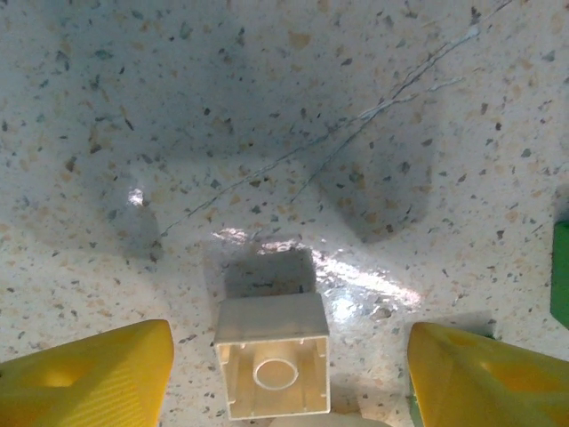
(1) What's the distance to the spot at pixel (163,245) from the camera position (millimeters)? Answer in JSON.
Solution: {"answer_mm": 106}
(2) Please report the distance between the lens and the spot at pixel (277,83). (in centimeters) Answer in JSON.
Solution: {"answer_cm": 8.9}
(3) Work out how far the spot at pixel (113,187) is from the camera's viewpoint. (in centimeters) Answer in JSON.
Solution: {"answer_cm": 9.8}
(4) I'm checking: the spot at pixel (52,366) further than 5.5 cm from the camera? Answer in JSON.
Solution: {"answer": true}
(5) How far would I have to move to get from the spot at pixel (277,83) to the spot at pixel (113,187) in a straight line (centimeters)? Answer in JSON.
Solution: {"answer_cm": 5.4}
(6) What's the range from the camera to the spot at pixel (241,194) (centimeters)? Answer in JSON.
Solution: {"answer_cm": 10.1}
